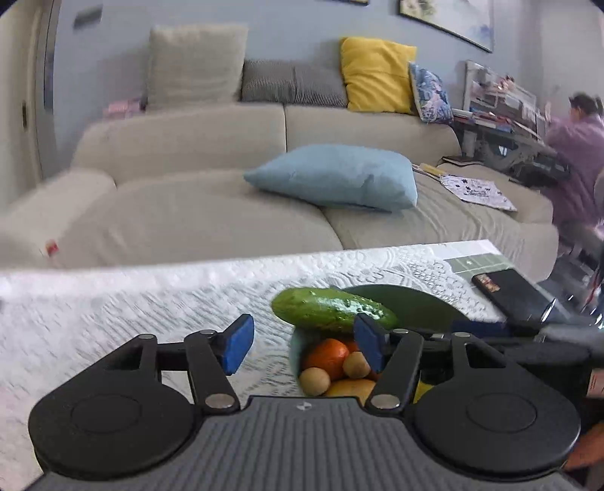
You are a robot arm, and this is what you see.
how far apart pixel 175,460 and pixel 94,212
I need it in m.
0.858
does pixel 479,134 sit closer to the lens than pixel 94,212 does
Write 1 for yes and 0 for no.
0
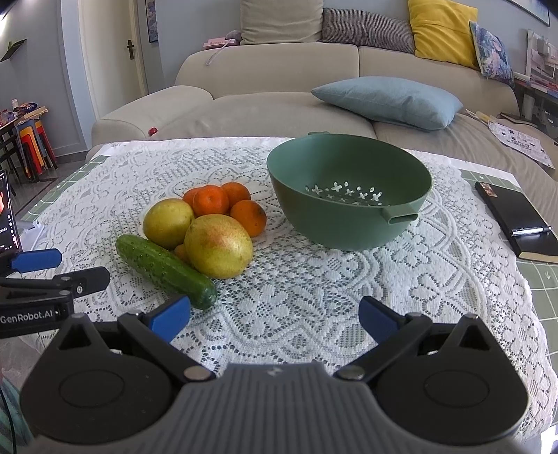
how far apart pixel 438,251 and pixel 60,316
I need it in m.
0.369
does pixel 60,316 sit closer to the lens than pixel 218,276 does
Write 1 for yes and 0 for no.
1
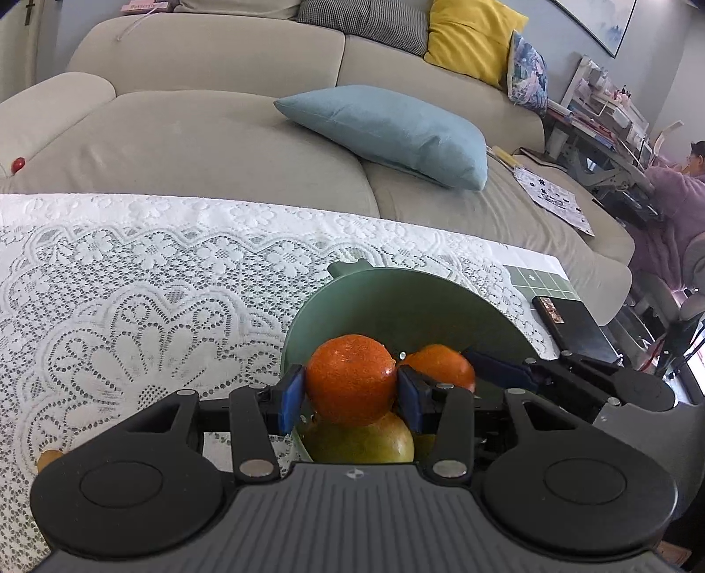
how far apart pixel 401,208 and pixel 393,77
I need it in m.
0.729
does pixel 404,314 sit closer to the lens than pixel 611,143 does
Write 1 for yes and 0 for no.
1
